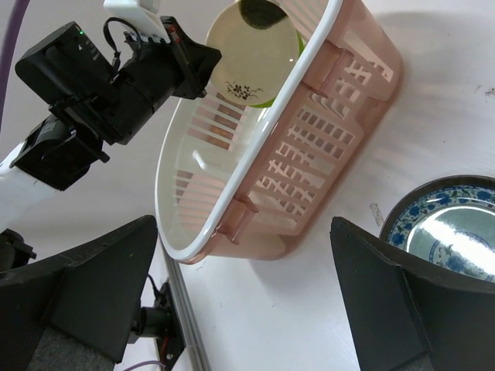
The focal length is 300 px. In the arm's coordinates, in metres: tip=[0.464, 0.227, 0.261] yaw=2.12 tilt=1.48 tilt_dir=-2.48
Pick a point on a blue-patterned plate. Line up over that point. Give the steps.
Blue-patterned plate: at (442, 223)
Where the gripper would land: (447, 292)
Gap right in the picture ≈ 0.017 m
Gap up in the picture ≈ 0.062 m
Picture right, in the arm's axes = (cos(yaw), sin(yaw)) = (cos(2.12), sin(2.12)) = (-0.522, 0.853)
Picture up, in the arm's axes = (-sin(yaw), cos(yaw)) = (-0.853, -0.522)
Move = gap right · picture right + gap up · picture up = 0.017 · (-0.522, 0.853) + 0.062 · (-0.853, -0.522) = (-0.062, -0.018) m
Goal = tip + move = (0.464, 0.227) + (-0.062, -0.018) = (0.402, 0.209) m
Length of the move = √((-0.062)² + (-0.018)²) = 0.065 m
Lined up to begin with (within 0.02 m)? 0.065 ≥ 0.02, so no
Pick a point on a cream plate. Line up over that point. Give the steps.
Cream plate: at (253, 69)
Where the gripper would land: (447, 292)
Gap right in the picture ≈ -0.128 m
Gap up in the picture ≈ 0.336 m
Picture right, in the arm's axes = (cos(yaw), sin(yaw)) = (cos(2.12), sin(2.12)) = (-0.522, 0.853)
Picture up, in the arm's axes = (-sin(yaw), cos(yaw)) = (-0.853, -0.522)
Move = gap right · picture right + gap up · picture up = -0.128 · (-0.522, 0.853) + 0.336 · (-0.853, -0.522) = (-0.220, -0.285) m
Goal = tip + move = (0.464, 0.227) + (-0.220, -0.285) = (0.244, -0.058) m
Length of the move = √((-0.220)² + (-0.285)²) = 0.360 m
Lined up to begin with (within 0.02 m)? 0.360 ≥ 0.02, so no
